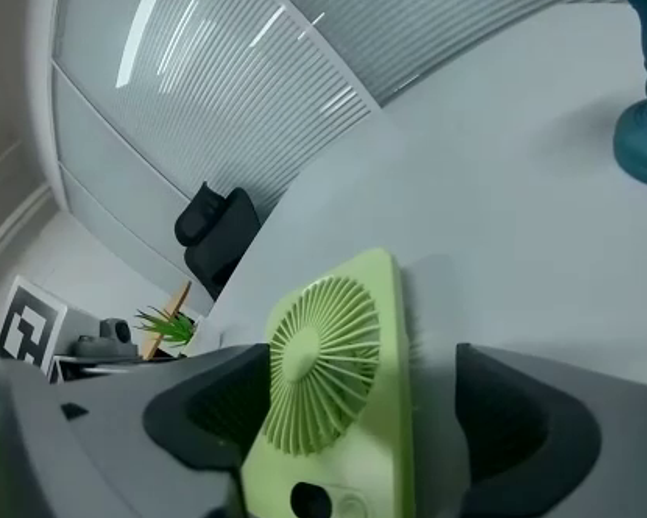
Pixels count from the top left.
Give an estimate of the distance between the surface at <356, 251> and the surface at <279, 86>. I need it in inches.
29 inches
I'm trying to tell which is farther from the camera, the surface at <356, 251> or the surface at <279, 86>.
the surface at <279, 86>
I want to know how far the surface at <342, 152> is from the camera. I need it in inches.
23 inches
The surface at <321, 253> vs the surface at <247, 200>: is the first one nearer the camera?
yep
What's the distance to the surface at <427, 314> from the camera position in inches?
5 inches
